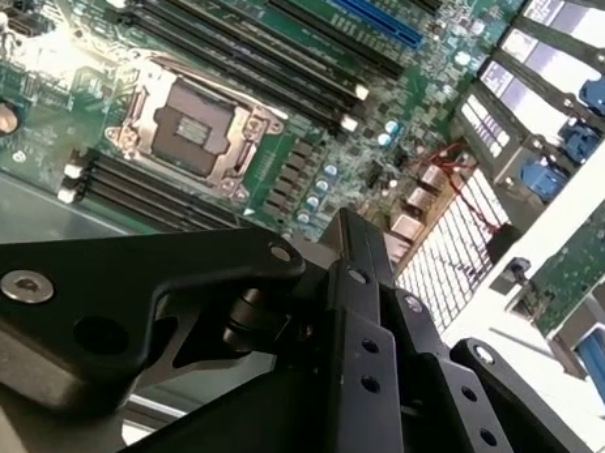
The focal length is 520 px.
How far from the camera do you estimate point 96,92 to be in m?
0.34

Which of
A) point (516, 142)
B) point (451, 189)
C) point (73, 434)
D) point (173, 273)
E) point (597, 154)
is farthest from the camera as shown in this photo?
point (451, 189)

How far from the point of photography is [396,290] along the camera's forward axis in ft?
0.41

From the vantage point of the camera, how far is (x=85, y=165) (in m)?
0.35

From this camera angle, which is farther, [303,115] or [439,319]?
[303,115]

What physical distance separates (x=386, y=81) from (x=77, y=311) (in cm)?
28.5

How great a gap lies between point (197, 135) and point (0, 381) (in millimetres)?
293

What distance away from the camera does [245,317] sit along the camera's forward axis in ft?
0.34

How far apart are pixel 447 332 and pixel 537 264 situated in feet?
0.16

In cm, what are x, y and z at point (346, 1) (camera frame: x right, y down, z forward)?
(2.6, -12.9, 30.4)

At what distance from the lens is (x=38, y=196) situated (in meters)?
0.37

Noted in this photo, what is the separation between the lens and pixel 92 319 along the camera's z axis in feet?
0.24

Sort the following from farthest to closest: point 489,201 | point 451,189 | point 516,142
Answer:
point 451,189, point 489,201, point 516,142

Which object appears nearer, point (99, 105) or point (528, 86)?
point (528, 86)

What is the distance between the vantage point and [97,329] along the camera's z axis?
7.2 centimetres

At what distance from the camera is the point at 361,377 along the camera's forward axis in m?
0.08

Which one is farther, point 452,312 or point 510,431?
point 452,312

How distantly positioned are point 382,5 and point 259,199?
5.80 inches

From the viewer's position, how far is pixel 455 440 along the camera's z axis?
0.08 metres

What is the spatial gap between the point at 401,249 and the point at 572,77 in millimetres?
145

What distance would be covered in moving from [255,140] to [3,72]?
0.16m

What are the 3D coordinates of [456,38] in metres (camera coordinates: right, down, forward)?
(0.093, -0.113, 0.311)

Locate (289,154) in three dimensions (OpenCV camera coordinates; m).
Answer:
(-0.008, -0.047, 0.346)
